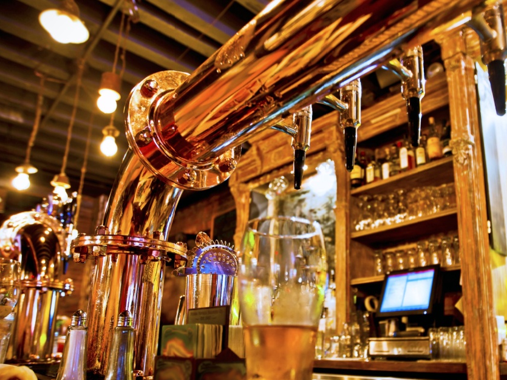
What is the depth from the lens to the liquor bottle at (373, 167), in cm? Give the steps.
Opposite edges: (375, 151), (376, 180)
Physical size across the view ≈ 20.9 cm
Apparent size = √((376 - 375)² + (180 - 151)²) = 29 px
Focal length ≈ 430 px
Depth = focal length × physical size / apparent size = 430 × 20.9 / 29 = 309.9 cm
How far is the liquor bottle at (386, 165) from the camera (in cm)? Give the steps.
Opposite edges: (386, 147), (386, 179)
Physical size across the view ≈ 21.4 cm
Apparent size = 179 - 147 = 32 px
Depth = focal length × physical size / apparent size = 430 × 21.4 / 32 = 287.6 cm
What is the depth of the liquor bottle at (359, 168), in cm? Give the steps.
Opposite edges: (359, 151), (358, 186)
Physical size across the view ≈ 25.7 cm
Apparent size = √((359 - 358)² + (186 - 151)²) = 35 px
Depth = focal length × physical size / apparent size = 430 × 25.7 / 35 = 315.7 cm
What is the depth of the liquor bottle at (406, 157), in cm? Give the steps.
Opposite edges: (404, 141), (407, 169)
Physical size across the view ≈ 19.1 cm
Apparent size = √((407 - 404)² + (169 - 141)²) = 28 px
Depth = focal length × physical size / apparent size = 430 × 19.1 / 28 = 293.3 cm
